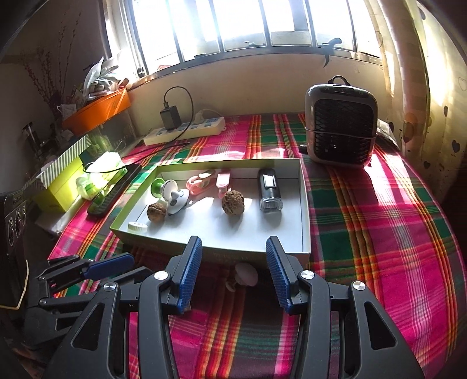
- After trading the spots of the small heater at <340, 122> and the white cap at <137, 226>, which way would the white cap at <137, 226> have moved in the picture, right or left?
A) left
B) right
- B) right
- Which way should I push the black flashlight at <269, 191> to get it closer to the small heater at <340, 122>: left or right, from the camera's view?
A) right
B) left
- A) right
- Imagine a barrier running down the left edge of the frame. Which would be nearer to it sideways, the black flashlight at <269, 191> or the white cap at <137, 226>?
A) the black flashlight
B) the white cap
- B) the white cap
